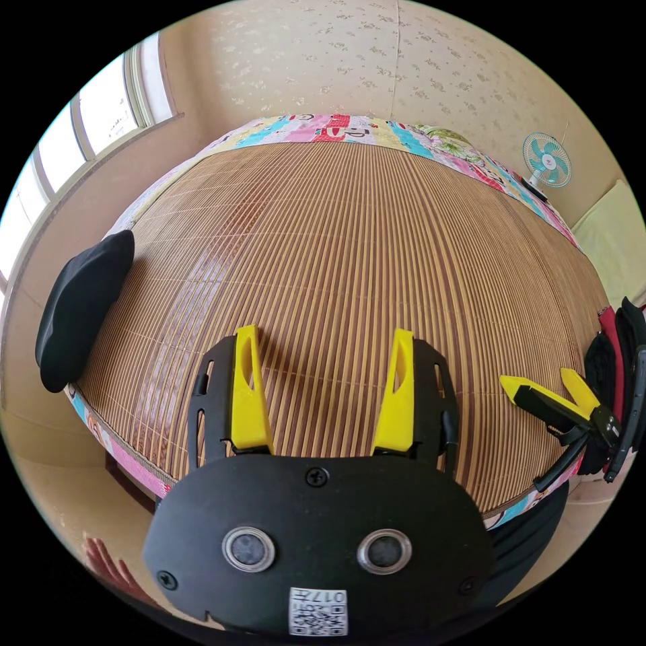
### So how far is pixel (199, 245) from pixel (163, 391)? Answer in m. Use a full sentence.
The direct distance between pixel (199, 245) and pixel (163, 391) works out to 0.196 m.

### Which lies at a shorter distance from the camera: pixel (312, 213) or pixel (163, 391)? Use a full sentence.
Pixel (312, 213) and pixel (163, 391) differ in depth, and the closer of them is pixel (163, 391).

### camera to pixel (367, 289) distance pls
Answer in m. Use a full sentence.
The range from the camera to pixel (367, 289) is 0.179 m.

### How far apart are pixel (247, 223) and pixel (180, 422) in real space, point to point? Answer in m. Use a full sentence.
The straight-line distance between pixel (247, 223) and pixel (180, 422) is 0.253 m.

